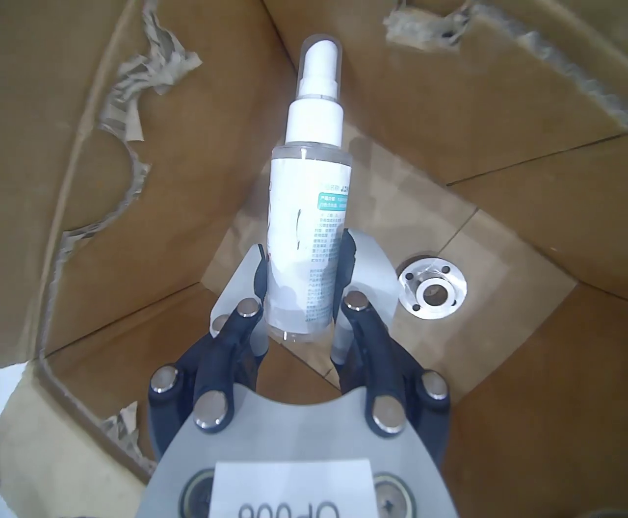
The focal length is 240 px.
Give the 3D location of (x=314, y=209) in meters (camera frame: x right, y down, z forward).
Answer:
(0.004, -0.020, 0.116)

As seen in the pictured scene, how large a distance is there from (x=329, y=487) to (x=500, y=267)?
23.9cm

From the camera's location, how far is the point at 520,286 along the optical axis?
8.10 inches

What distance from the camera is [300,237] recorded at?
0.389 feet

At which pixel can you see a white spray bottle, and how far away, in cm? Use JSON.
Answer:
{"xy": [305, 215], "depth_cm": 11.7}

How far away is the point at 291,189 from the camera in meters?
0.115

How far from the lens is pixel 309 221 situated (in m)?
0.117

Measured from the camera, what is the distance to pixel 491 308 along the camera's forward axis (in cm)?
21.4

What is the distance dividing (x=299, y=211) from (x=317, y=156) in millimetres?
28

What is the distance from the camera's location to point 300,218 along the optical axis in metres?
0.117

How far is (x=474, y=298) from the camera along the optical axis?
0.215 m

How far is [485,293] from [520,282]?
32 millimetres

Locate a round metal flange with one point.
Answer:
(431, 290)

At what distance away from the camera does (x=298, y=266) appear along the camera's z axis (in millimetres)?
121

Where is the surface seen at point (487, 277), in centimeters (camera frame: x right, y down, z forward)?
(16.8, 2.6, 21.0)
